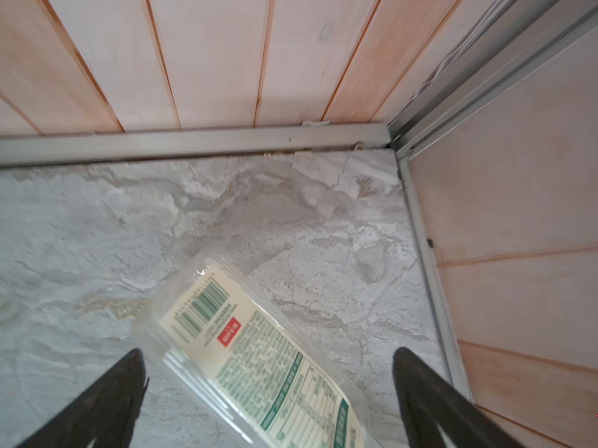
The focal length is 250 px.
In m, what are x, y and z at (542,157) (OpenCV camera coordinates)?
(0.167, -0.044, 0.197)

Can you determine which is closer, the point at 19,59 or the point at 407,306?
the point at 19,59

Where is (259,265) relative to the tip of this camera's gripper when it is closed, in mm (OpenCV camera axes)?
(-19, -19, 98)

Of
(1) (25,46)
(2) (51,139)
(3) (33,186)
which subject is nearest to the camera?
(1) (25,46)

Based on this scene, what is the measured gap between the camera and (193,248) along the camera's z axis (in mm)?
182

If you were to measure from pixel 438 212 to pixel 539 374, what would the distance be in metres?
0.140

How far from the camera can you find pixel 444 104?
226 mm

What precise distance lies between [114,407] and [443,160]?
30.0 centimetres

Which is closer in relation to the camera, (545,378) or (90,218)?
(90,218)

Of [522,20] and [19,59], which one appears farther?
[522,20]

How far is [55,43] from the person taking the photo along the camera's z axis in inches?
5.14

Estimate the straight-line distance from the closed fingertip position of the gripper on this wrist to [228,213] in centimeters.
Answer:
12.3

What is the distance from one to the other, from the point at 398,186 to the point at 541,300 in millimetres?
126

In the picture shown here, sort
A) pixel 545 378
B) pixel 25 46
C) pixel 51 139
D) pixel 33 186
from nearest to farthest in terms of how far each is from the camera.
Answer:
pixel 25 46
pixel 33 186
pixel 51 139
pixel 545 378

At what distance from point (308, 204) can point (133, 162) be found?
0.144m

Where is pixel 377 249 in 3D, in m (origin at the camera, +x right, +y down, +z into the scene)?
(0.064, 0.020, 0.222)

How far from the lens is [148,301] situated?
0.167 metres

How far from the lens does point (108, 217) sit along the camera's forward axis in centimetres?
17.1

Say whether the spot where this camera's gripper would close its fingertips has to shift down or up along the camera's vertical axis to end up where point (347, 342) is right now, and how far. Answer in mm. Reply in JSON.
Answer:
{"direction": "down", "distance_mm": 36}

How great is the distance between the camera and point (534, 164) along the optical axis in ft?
0.661

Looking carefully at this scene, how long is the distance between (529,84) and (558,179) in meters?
0.064

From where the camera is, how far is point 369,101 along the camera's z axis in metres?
0.242

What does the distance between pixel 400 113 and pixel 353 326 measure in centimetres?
20.0

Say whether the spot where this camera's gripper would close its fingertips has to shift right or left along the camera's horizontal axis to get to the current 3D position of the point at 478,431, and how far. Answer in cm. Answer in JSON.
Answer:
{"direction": "right", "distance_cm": 5.4}

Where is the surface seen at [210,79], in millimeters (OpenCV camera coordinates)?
(-67, -102, 180)

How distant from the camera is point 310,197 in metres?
0.215

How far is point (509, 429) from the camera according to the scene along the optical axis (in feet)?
0.805
